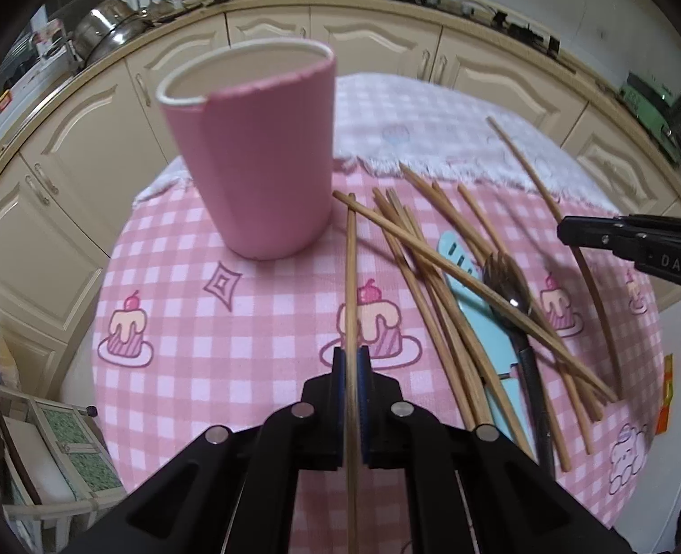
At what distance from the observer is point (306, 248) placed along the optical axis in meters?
0.170

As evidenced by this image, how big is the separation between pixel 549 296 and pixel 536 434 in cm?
10.0

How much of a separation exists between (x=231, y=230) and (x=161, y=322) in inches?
2.92

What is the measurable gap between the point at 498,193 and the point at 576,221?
3.32 inches

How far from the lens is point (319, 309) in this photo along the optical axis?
153 mm

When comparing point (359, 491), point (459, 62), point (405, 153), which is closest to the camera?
point (359, 491)

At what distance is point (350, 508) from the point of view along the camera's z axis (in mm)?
99

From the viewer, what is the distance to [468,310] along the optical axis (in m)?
0.148

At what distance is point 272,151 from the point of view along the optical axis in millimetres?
98

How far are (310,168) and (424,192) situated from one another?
0.106 metres

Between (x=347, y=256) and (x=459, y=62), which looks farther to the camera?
(x=459, y=62)

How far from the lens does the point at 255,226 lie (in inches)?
5.33

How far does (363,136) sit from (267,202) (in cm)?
14.4

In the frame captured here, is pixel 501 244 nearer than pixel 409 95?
Yes

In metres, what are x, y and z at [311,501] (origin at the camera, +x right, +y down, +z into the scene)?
(-0.016, 0.113, 0.104)

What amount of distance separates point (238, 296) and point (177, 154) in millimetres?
1087

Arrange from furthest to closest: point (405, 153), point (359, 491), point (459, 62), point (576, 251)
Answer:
point (459, 62), point (405, 153), point (576, 251), point (359, 491)

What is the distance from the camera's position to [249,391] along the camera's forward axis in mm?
130

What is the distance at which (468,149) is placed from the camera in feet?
0.734

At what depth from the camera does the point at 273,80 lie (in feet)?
0.238

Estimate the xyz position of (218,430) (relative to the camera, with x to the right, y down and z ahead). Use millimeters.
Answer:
(-35, 44, 65)

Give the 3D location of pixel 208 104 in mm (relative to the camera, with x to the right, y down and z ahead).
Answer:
(-44, -58, 71)

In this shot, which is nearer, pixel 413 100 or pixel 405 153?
pixel 405 153
